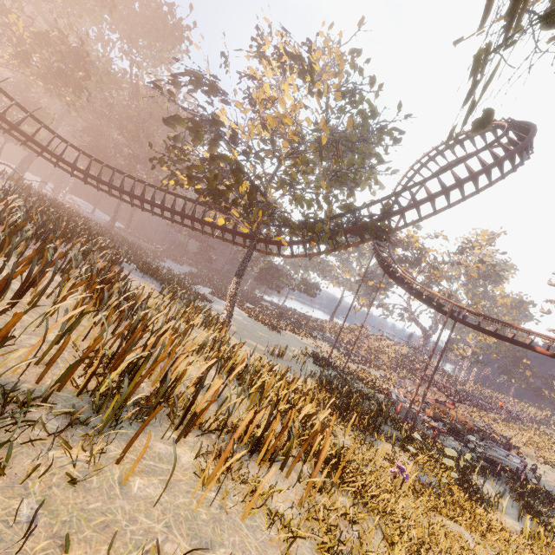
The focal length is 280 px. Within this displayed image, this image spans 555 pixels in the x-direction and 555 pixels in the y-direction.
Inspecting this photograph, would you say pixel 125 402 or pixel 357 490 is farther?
pixel 357 490

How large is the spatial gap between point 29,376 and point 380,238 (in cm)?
1653

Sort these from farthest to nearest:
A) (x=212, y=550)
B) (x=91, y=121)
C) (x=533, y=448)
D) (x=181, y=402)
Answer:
(x=91, y=121) > (x=533, y=448) > (x=181, y=402) > (x=212, y=550)

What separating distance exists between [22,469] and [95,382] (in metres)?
2.20

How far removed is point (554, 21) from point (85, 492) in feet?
24.8

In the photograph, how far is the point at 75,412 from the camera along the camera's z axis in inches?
139

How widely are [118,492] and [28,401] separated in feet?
4.83

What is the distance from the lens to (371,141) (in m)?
19.5

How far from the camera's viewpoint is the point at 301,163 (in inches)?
596

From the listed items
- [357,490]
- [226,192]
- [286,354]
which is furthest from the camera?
[286,354]

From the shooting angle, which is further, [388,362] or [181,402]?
[388,362]

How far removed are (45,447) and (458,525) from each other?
11.7m

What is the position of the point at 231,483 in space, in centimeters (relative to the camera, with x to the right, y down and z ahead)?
(-74, 329, 443)

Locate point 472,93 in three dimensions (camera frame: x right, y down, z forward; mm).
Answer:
(2099, -1987, 2992)

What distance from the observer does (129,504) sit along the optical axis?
3031 millimetres

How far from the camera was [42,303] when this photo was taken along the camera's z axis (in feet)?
21.0

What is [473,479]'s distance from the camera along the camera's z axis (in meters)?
16.3

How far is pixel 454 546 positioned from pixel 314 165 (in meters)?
15.2

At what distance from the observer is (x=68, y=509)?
102 inches

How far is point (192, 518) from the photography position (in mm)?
3361

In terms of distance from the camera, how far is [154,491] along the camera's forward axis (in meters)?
3.40

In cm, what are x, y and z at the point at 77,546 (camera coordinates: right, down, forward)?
(-170, 229, 236)

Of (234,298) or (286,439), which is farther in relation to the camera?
(234,298)
